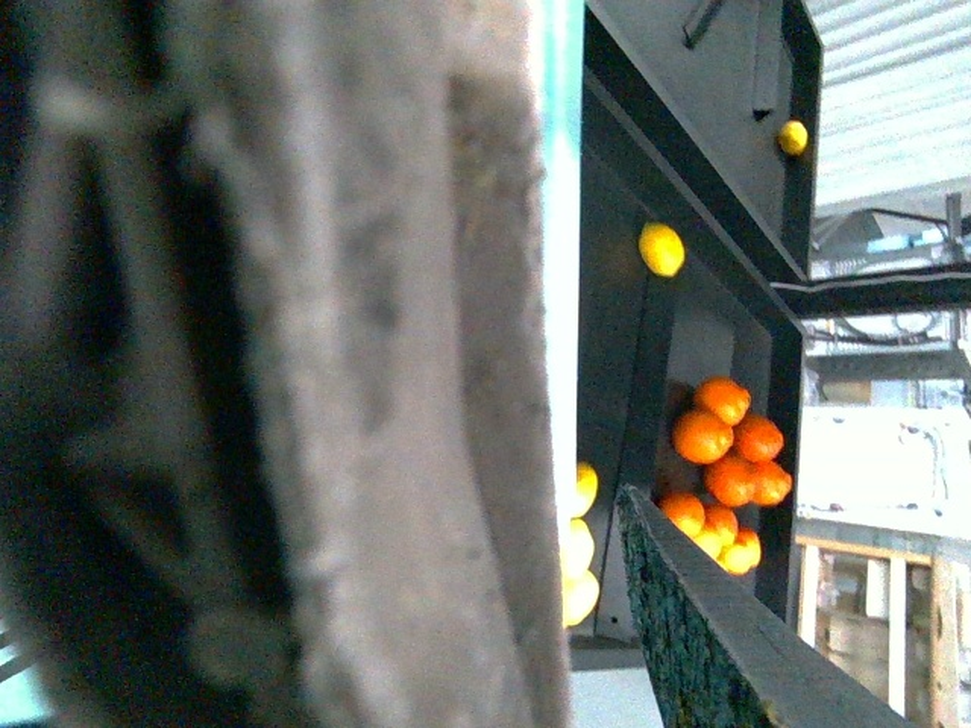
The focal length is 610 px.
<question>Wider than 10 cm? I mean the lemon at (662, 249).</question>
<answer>Nope</answer>
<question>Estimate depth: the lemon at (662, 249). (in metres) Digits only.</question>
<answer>0.909</answer>
